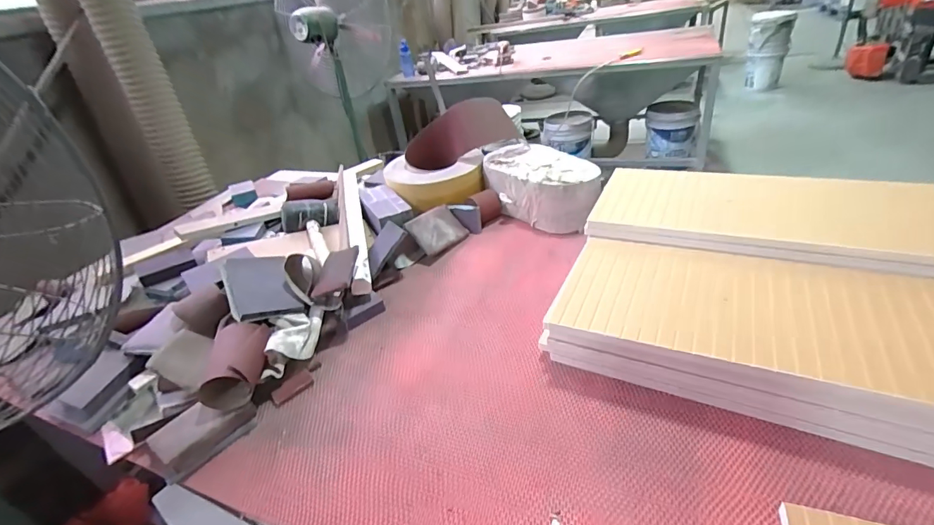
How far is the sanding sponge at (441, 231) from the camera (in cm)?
95.5
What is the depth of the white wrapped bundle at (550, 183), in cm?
99.9
